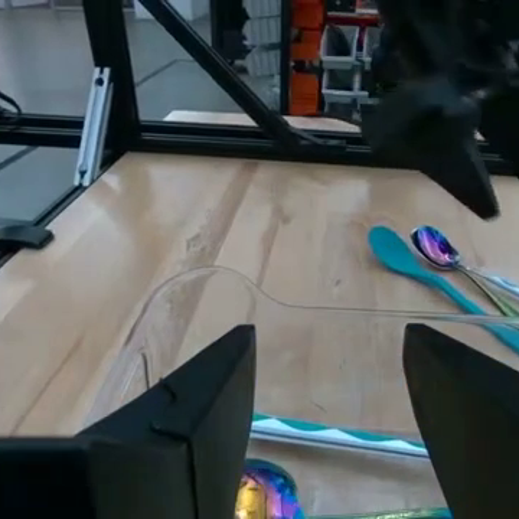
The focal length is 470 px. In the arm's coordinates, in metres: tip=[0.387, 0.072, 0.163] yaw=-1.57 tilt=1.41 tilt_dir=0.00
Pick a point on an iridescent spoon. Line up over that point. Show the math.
Iridescent spoon: pixel (430, 240)
Where the gripper would land: below the image
Error right in the image ≈ 0.122 m
Error up in the image ≈ 0.291 m
Image right, in the arm's axes = (cos(yaw), sin(yaw)) = (cos(-1.57), sin(-1.57)) = (0.001, -1.000)
Image up, in the arm's axes = (-sin(yaw), cos(yaw)) = (1.000, 0.001)
Move = error right × image right + error up × image up = 0.122 × (0.001, -1.000) + 0.291 × (1.000, 0.001) = (0.291, -0.122) m
Goal = tip + move = (0.387, 0.072) + (0.291, -0.122) = (0.678, -0.050) m
Length of the move = √(0.291² + (-0.122)²) = 0.316 m
Lined up to begin with (within 0.02 m)? 0.316 ≥ 0.02, so no
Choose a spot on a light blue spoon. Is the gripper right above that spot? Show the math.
Light blue spoon: pixel (391, 251)
Where the gripper would land: below the image
Error right in the image ≈ 0.088 m
Error up in the image ≈ 0.289 m
Image right, in the arm's axes = (cos(yaw), sin(yaw)) = (cos(-1.57), sin(-1.57)) = (0.001, -1.000)
Image up, in the arm's axes = (-sin(yaw), cos(yaw)) = (1.000, 0.001)
Move = error right × image right + error up × image up = 0.088 × (0.001, -1.000) + 0.289 × (1.000, 0.001) = (0.289, -0.088) m
Goal = tip + move = (0.387, 0.072) + (0.289, -0.088) = (0.676, -0.016) m
Length of the move = √(0.289² + (-0.088)²) = 0.302 m
Lined up (within 0.02 m)? 0.302 ≥ 0.02, so no
